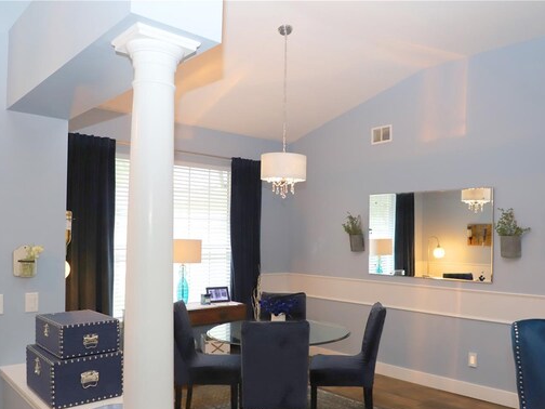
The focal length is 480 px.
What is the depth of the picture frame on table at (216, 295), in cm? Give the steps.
Opposite edges: (203, 295), (229, 294)
Real size ≈ 30.6 cm
Apparent size = √((229 − 203)² + (295 − 294)²) = 26 px
Depth = focal length × real size ÷ apparent size = 480 × 30.6 ÷ 26 = 564.9 cm
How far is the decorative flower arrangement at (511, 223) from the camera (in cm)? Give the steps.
Opposite edges: (495, 229), (530, 229)
Real size ≈ 32.5 cm
Apparent size = 530 − 495 = 35 px
Depth = focal length × real size ÷ apparent size = 480 × 32.5 ÷ 35 = 445.7 cm
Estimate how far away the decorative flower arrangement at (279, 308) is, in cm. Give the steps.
Opposite edges: (259, 305), (294, 305)
Real size ≈ 31.8 cm
Apparent size = 294 − 259 = 35 px
Depth = focal length × real size ÷ apparent size = 480 × 31.8 ÷ 35 = 436.1 cm
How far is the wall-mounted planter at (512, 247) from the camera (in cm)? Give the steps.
Opposite edges: (510, 235), (510, 259)
Real size ≈ 21.4 cm
Apparent size = 259 − 235 = 24 px
Depth = focal length × real size ÷ apparent size = 480 × 21.4 ÷ 24 = 428.0 cm
